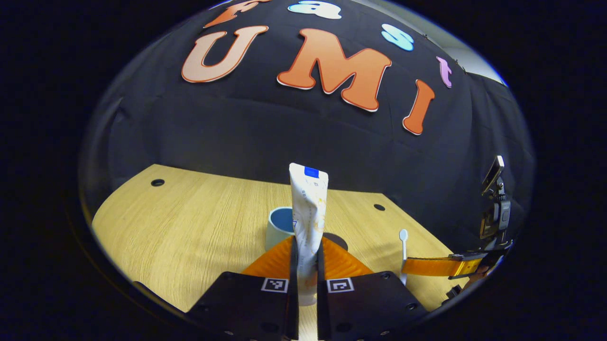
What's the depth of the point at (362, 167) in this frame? 59.2 centimetres
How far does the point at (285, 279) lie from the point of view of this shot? 6.8 centimetres
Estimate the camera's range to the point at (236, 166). 52.9 centimetres
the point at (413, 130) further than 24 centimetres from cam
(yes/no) yes
